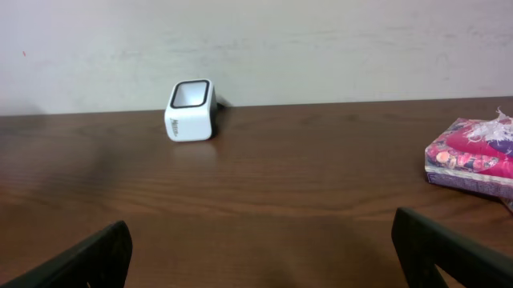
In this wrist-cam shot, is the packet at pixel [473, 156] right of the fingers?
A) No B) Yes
B
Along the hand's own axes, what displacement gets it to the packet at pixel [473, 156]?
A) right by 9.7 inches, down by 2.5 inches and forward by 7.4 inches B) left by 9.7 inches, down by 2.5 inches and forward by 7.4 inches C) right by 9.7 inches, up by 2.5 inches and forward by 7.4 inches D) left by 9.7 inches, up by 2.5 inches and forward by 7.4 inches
A
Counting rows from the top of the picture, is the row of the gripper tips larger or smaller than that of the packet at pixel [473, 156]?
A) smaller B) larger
B
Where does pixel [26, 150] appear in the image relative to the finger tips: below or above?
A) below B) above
B
